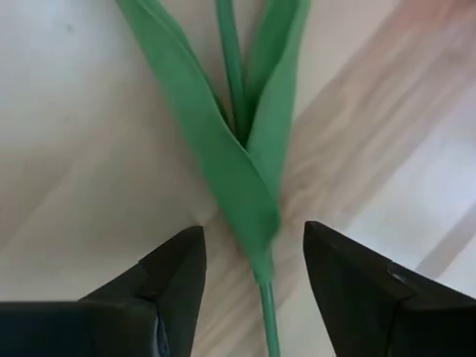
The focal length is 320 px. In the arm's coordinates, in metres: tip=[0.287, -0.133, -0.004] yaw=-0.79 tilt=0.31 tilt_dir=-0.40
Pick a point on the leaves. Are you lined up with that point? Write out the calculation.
Leaves: pixel (240, 170)
Spot straight below the gripper: (251, 235)
Offset right in the picture ≈ -0.005 m
Offset up in the picture ≈ 0.023 m
Picture right, in the arm's axes = (cos(yaw), sin(yaw)) = (cos(-0.79), sin(-0.79)) = (0.704, -0.710)
Picture up, in the arm's axes = (-sin(yaw), cos(yaw)) = (0.710, 0.704)
Move = offset right × picture right + offset up × picture up = -0.005 × (0.704, -0.710) + 0.023 × (0.710, 0.704) = (0.013, 0.020) m
New position = tip + move = (0.287, -0.133) + (0.013, 0.020) = (0.300, -0.113) m
Distance to move = √(0.013² + 0.020²) = 0.024 m
Lined up (within 0.02 m)? 0.024 ≥ 0.02, so no
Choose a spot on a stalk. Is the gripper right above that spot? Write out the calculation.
Stalk: pixel (265, 297)
Spot straight below the gripper: (251, 235)
Offset right in the picture ≈ 0.007 m
Offset up in the picture ≈ -0.027 m
Picture right, in the arm's axes = (cos(yaw), sin(yaw)) = (cos(-0.79), sin(-0.79)) = (0.704, -0.710)
Picture up, in the arm's axes = (-sin(yaw), cos(yaw)) = (0.710, 0.704)
Move = offset right × picture right + offset up × picture up = 0.007 × (0.704, -0.710) + (-0.027) × (0.710, 0.704) = (-0.014, -0.024) m
New position = tip + move = (0.287, -0.133) + (-0.014, -0.024) = (0.273, -0.157) m
Distance to move = √((-0.014)² + (-0.024)²) = 0.028 m
Lined up (within 0.02 m)? 0.028 ≥ 0.02, so no
